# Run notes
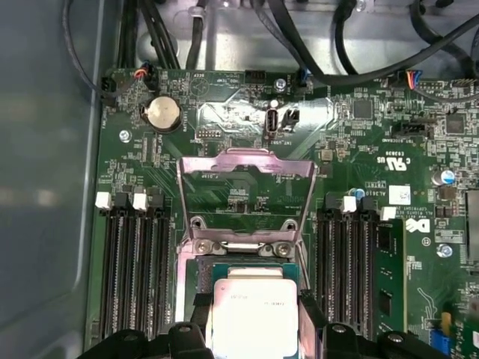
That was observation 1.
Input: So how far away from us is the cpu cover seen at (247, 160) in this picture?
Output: Approximately 12.8 centimetres.
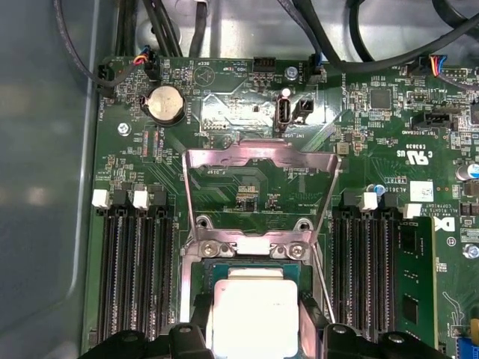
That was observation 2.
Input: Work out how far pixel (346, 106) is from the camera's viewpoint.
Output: That's 17.0 centimetres.
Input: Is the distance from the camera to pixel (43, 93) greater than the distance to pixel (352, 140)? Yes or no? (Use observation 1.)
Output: No.
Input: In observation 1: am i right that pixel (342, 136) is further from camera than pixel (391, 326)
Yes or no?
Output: Yes.
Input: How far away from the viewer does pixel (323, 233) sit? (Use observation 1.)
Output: Close to 17.4 centimetres.
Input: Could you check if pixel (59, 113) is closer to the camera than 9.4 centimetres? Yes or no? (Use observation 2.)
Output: No.
